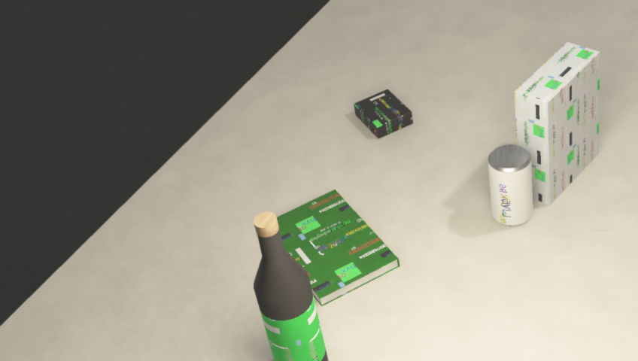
Which one is deeper in the image, the box at pixel (560, 119) or the bottle at pixel (286, 298)? Return JSON.
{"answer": "box"}
Depth-wise, which is further back, the spot at pixel (294, 278) or the can at pixel (511, 184)? Return JSON.
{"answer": "can at pixel (511, 184)"}
How far from the can at pixel (511, 184) is the bottle at pixel (286, 298) (m)? Return JSON.
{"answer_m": 0.44}
Distance of the spot at pixel (284, 289) from camera < 3.1 metres? Return JSON.
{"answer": true}
Out of the spot at pixel (435, 119) and the spot at pixel (360, 251), which is closer in? Return JSON.
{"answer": "spot at pixel (360, 251)"}
